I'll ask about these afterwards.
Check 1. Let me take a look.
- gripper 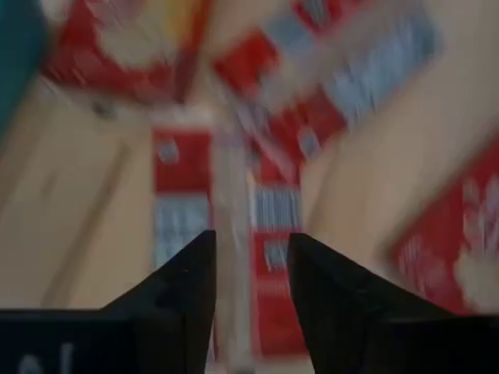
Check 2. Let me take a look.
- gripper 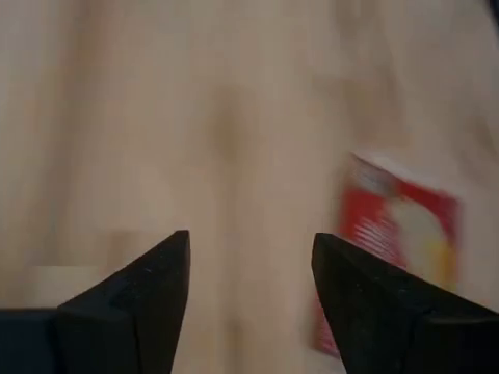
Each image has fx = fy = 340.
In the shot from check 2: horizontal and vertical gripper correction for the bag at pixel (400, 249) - Right: 0.126 metres, down: 0.078 metres.
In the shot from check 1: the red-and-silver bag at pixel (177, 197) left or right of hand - Left.
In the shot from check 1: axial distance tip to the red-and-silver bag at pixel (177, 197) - 0.124 metres.
